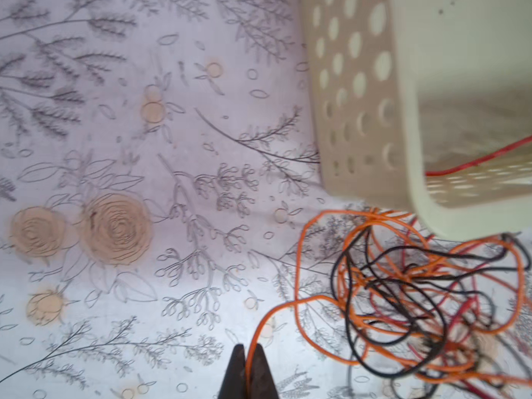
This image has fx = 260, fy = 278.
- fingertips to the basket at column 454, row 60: right by 13.8 cm, up by 9.5 cm, forward by 12.9 cm
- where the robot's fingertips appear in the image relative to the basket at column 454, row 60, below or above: below
